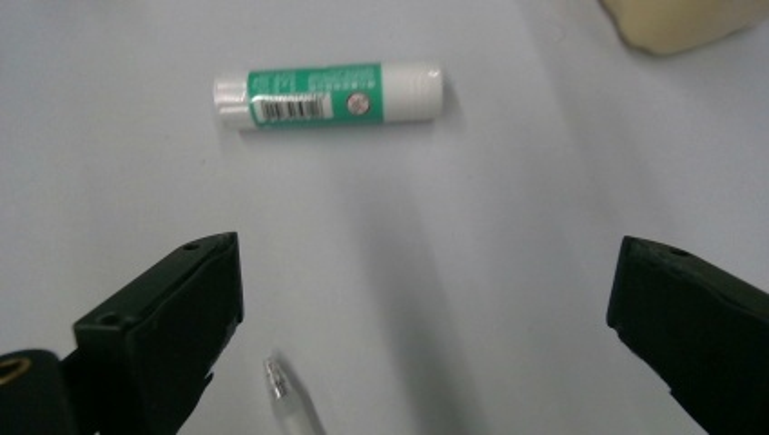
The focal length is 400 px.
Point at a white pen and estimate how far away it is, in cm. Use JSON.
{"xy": [289, 406], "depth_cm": 16.3}
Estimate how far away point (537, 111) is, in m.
0.188
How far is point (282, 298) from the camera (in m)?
0.171
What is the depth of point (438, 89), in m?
0.166
